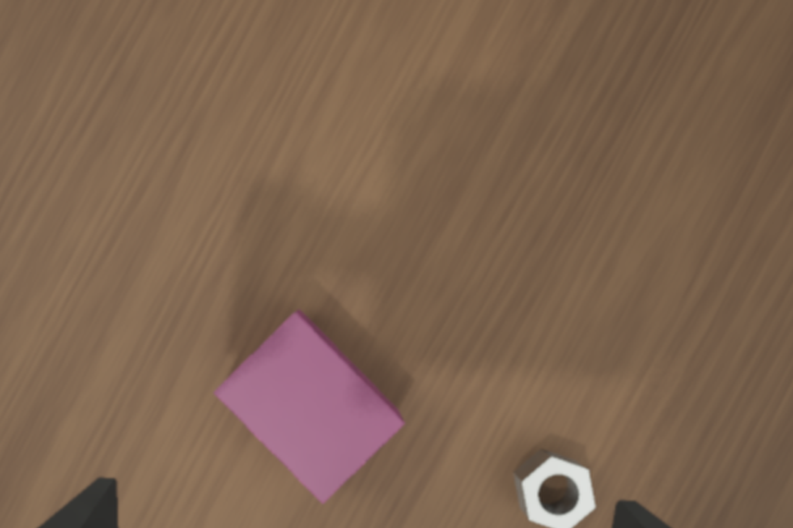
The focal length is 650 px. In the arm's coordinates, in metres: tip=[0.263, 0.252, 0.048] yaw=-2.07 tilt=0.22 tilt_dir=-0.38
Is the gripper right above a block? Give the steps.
Block: at (311, 405)
Spot straight below the gripper: (359, 458)
Offset right in the image ≈ -0.011 m
Offset up in the image ≈ 0.012 m
Image right, in the arm's axes = (cos(yaw), sin(yaw)) = (cos(-2.07), sin(-2.07)) = (-0.479, -0.878)
Image up, in the arm's axes = (-sin(yaw), cos(yaw)) = (0.878, -0.479)
Move = offset right × image right + offset up × image up = -0.011 × (-0.479, -0.878) + 0.012 × (0.878, -0.479) = (0.016, 0.004) m
Goal = tip + move = (0.263, 0.252) + (0.016, 0.004) = (0.279, 0.256) m
Length of the move = √(0.016² + 0.004²) = 0.016 m
Lined up (within 0.02 m)? 0.016 < 0.02, so yes
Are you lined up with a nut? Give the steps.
Nut: at (570, 501)
Spot straight below the gripper: (359, 458)
Offset right in the image ≈ 0.054 m
Offset up in the image ≈ -0.011 m
Image right, in the arm's axes = (cos(yaw), sin(yaw)) = (cos(-2.07), sin(-2.07)) = (-0.479, -0.878)
Image up, in the arm's axes = (-sin(yaw), cos(yaw)) = (0.878, -0.479)
Move = offset right × image right + offset up × image up = 0.054 × (-0.479, -0.878) + (-0.011) × (0.878, -0.479) = (-0.036, -0.042) m
Goal = tip + move = (0.263, 0.252) + (-0.036, -0.042) = (0.227, 0.210) m
Length of the move = √((-0.036)² + (-0.042)²) = 0.055 m
Lined up (within 0.02 m)? 0.055 ≥ 0.02, so no
